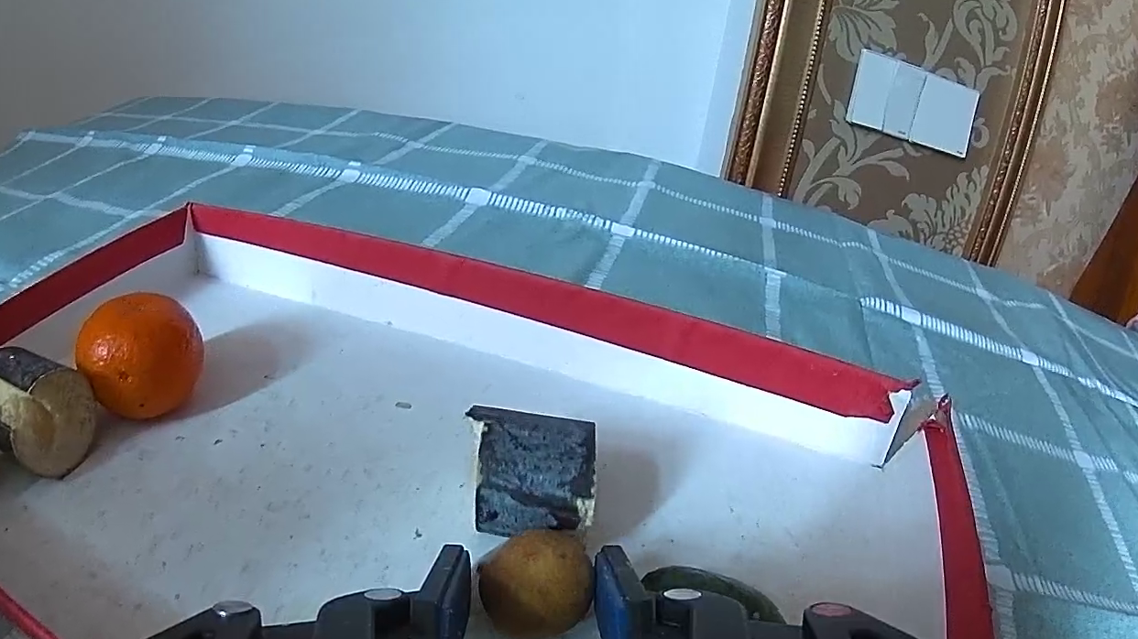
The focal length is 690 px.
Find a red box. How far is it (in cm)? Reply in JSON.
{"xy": [595, 312], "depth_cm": 24.3}
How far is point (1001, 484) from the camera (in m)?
0.237
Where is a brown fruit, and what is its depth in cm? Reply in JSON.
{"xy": [537, 582], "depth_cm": 13.5}
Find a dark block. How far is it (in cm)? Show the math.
Pixel: (535, 468)
Opposite edges: (475, 471), (596, 471)
Apparent size = 596 − 475 = 121 px
Real size ≈ 2.9 cm
Distance = focal length × real size ÷ apparent size = 690 × 2.9 ÷ 121 = 16.5 cm
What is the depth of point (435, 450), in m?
0.211
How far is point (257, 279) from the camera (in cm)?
27.9
